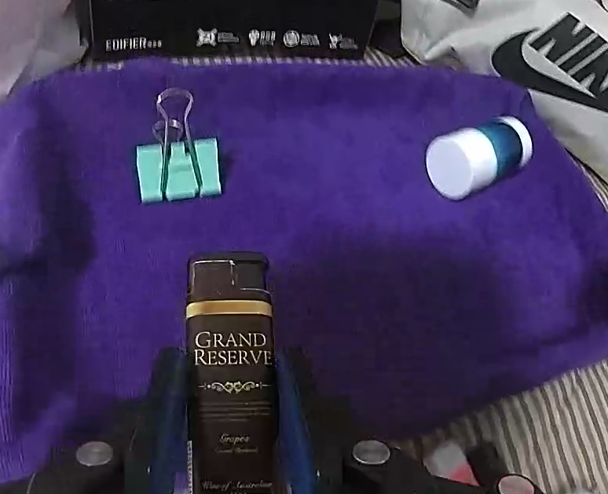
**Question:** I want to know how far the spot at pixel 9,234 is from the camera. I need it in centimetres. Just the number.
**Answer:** 16.6

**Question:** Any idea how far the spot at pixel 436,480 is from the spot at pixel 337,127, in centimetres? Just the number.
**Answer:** 24.8

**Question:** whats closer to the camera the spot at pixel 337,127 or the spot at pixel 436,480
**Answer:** spot at pixel 436,480

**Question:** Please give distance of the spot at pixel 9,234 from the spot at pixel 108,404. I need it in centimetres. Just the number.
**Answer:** 7.9

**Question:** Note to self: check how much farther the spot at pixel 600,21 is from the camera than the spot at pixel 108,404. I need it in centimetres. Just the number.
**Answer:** 11.3

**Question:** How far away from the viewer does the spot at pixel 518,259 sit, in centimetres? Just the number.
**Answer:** 26.6

